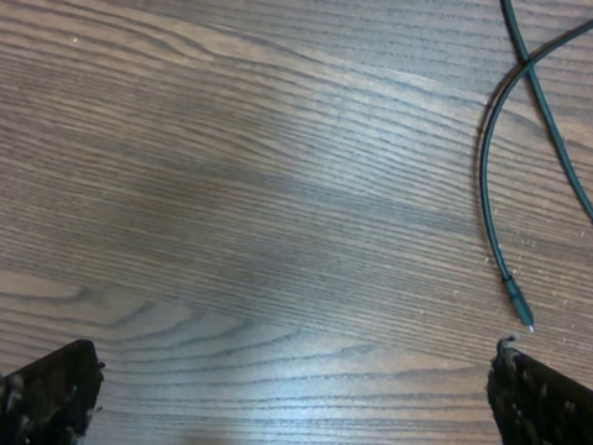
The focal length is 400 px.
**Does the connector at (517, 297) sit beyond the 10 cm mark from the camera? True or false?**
True.

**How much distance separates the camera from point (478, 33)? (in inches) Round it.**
9 in.

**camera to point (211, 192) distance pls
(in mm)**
235 mm.

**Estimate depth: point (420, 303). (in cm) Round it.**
25 cm.

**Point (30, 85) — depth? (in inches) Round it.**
9 in.

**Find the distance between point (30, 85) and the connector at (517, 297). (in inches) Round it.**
12 in.

